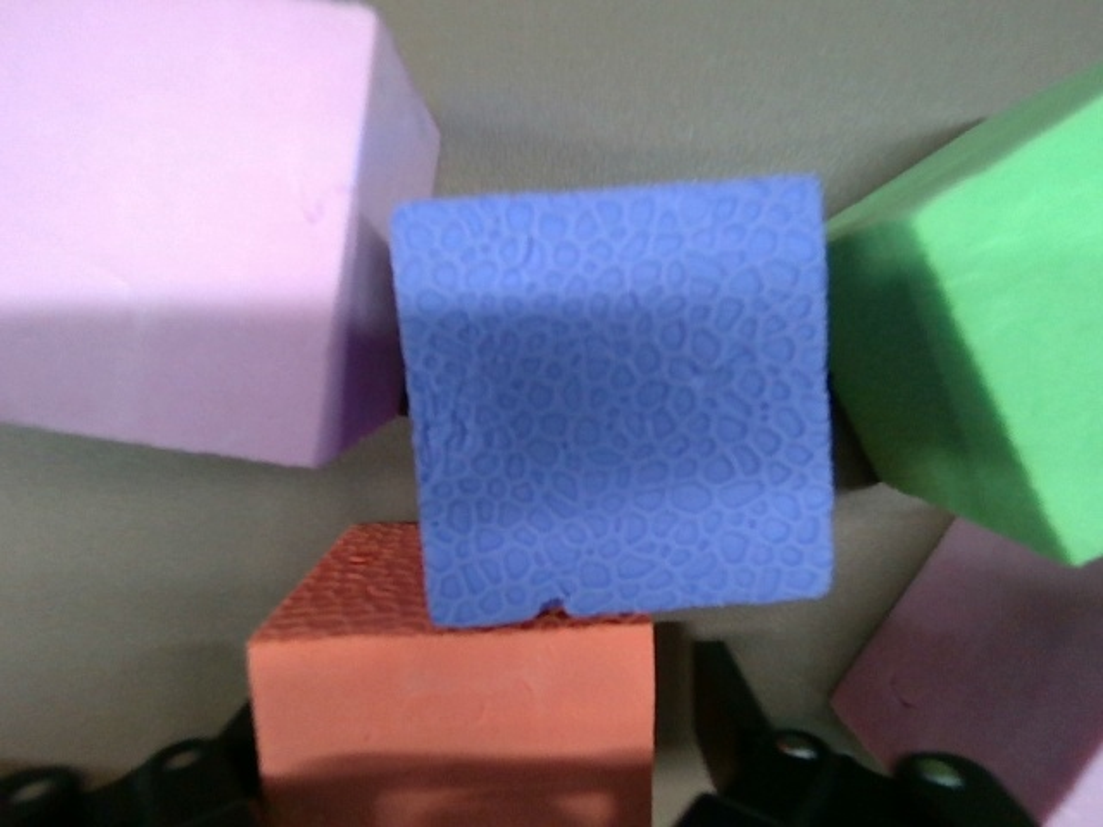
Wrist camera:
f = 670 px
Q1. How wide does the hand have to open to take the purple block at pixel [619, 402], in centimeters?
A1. 5.6 cm.

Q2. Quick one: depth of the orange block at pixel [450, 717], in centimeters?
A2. 9.7 cm.

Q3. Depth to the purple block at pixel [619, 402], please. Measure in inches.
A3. 3.5 in.

